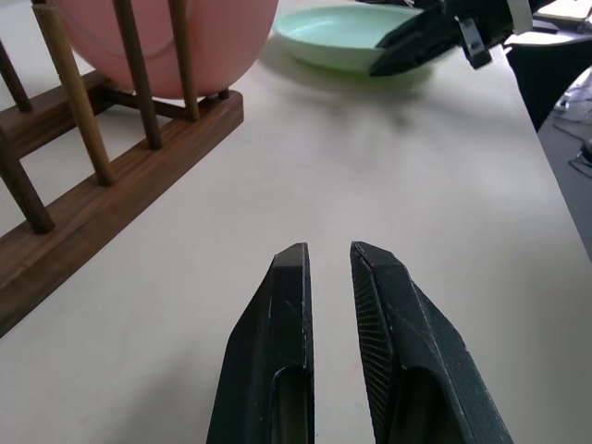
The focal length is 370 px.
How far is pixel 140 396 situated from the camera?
4.98 inches

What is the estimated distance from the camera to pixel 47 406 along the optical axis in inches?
4.82

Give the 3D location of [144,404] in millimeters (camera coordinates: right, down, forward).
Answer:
(-52, 63, 125)

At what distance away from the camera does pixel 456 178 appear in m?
0.238

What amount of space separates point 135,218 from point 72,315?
61 mm

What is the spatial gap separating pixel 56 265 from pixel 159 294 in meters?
0.045

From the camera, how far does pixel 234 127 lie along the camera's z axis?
0.264 m

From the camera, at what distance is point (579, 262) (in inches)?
7.55

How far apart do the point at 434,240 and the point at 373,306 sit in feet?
0.440

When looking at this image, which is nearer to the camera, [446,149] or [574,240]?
[574,240]

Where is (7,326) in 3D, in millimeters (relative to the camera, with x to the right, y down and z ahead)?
(-113, 41, 141)

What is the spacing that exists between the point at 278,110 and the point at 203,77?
75mm

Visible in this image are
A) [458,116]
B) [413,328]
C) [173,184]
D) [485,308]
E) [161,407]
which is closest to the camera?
[413,328]

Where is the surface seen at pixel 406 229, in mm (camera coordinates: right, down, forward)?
(59, 4, 197)

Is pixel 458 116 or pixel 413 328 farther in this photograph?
pixel 458 116

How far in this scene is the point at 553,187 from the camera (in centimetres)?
24.1

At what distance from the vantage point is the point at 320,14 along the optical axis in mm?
434

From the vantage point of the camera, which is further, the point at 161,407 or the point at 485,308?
the point at 485,308

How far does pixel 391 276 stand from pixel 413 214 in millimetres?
141

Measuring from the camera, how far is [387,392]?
63mm

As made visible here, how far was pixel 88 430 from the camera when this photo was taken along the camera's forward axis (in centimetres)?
11.8

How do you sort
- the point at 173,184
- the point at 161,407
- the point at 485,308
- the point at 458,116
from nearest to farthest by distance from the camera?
1. the point at 161,407
2. the point at 485,308
3. the point at 173,184
4. the point at 458,116

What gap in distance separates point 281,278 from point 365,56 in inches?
11.87
